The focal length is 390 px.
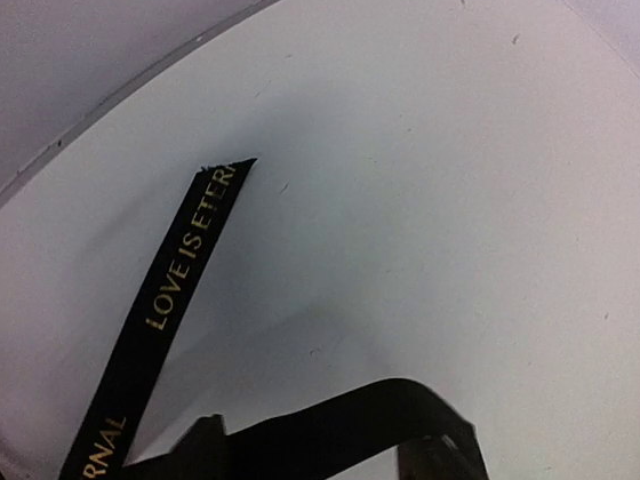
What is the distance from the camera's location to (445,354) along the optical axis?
0.649 feet

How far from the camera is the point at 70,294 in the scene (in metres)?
0.165

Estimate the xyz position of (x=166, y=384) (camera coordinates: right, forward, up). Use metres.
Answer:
(-0.072, 0.164, -0.068)

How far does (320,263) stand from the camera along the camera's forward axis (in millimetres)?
199

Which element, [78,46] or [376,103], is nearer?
[78,46]

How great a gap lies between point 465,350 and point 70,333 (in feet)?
0.682

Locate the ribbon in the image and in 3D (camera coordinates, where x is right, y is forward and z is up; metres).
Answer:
(178, 278), at (-0.068, 0.180, -0.019)

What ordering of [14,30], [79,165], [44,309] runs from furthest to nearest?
[79,165], [44,309], [14,30]

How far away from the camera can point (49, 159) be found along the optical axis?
182 mm

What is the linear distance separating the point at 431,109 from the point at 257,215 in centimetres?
14.2

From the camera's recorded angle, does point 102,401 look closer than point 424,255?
Yes

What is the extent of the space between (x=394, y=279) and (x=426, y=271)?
0.81 inches

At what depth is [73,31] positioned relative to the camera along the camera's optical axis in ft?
0.509

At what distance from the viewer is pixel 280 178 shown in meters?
0.208

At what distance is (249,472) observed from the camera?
155mm

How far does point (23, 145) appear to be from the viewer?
174 mm

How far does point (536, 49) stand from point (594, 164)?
5.05 inches

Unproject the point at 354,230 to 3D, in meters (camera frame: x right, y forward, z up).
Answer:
(0.019, 0.208, 0.005)
